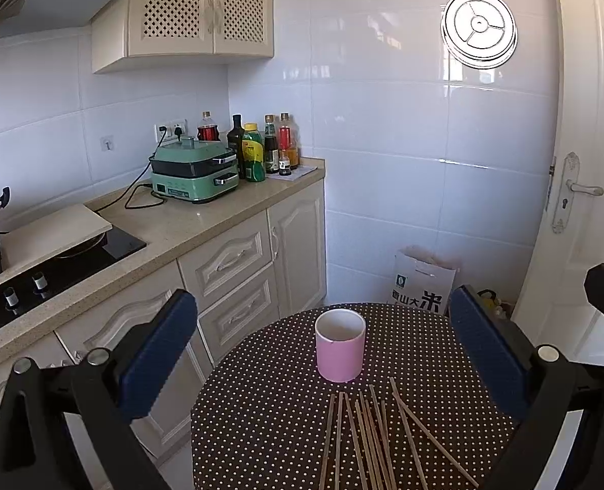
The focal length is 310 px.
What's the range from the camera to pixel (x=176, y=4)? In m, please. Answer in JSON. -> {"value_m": 0.76}
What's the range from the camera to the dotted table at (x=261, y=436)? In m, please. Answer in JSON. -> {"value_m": 0.41}
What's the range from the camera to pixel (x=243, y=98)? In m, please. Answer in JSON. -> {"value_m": 1.43}
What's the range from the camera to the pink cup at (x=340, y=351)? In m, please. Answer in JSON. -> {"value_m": 0.46}
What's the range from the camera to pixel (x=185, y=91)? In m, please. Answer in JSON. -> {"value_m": 1.25}
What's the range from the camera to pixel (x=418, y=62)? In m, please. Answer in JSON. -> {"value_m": 0.94}
